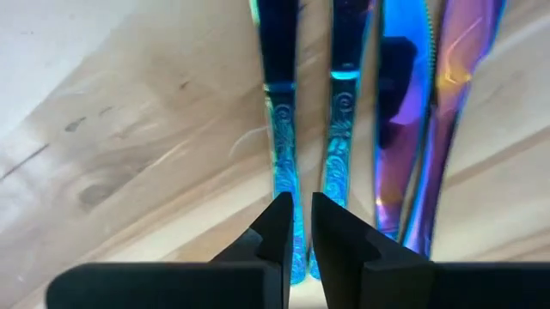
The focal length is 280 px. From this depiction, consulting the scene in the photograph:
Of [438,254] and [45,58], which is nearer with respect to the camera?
[45,58]

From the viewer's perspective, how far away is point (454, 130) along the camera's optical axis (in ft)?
0.379

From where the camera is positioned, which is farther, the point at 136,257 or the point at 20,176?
the point at 136,257

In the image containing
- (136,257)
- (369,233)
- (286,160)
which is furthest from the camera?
(136,257)

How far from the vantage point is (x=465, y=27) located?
3.74 inches

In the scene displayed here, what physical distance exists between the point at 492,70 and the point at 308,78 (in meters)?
0.070

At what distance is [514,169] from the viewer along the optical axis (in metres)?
0.128

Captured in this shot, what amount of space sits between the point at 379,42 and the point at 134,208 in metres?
0.128

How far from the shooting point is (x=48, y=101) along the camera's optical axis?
4.11 inches

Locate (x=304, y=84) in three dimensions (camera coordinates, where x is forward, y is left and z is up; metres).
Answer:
(0.104, -0.010, 0.027)

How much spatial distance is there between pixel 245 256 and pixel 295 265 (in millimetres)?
104

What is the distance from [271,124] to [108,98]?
0.062 m

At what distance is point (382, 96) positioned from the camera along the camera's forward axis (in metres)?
0.107

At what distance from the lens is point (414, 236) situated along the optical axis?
0.145 metres

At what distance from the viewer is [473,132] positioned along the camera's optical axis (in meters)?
0.117

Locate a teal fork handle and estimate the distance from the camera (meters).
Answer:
[282, 147], 0.117 meters

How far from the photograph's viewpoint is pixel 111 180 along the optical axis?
12.4 centimetres

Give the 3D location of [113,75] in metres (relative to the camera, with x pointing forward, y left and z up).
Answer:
(0.100, 0.059, 0.030)
